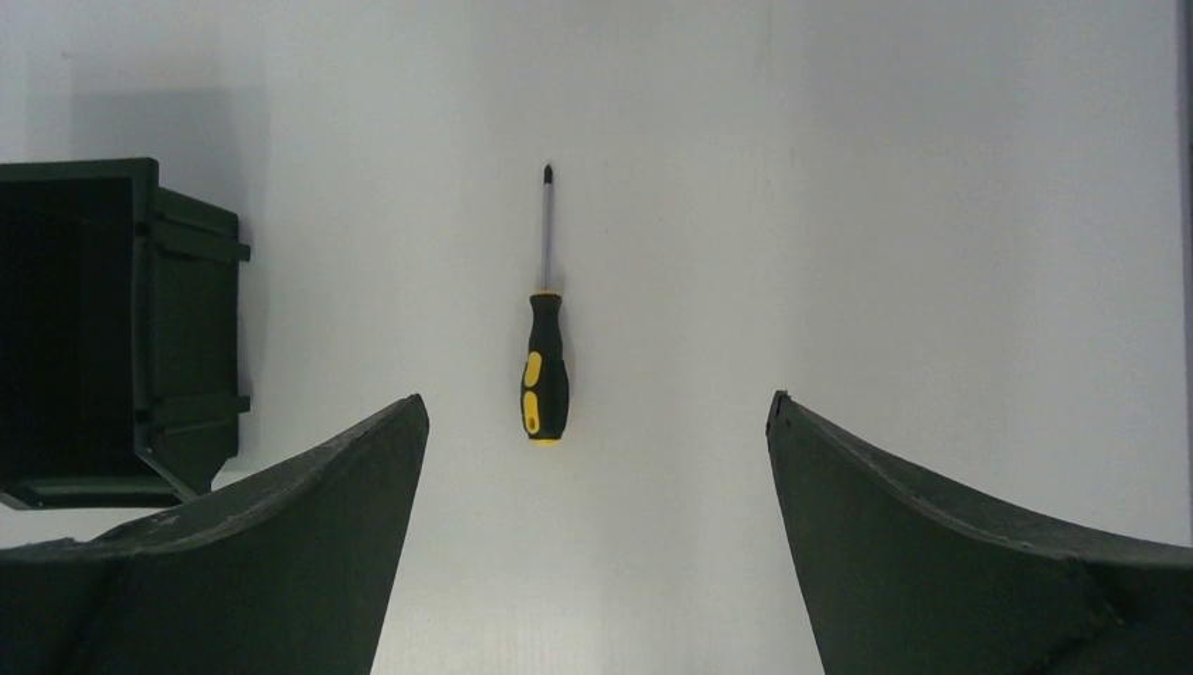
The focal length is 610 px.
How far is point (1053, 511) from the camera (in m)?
0.329
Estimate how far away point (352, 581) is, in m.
0.105
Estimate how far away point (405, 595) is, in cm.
35.1
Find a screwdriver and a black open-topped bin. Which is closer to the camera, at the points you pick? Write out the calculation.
Screwdriver: pixel (545, 373), depth: about 32.7 cm
Black open-topped bin: pixel (97, 315), depth: about 36.4 cm
Depths: 32.7 < 36.4
Closer: screwdriver
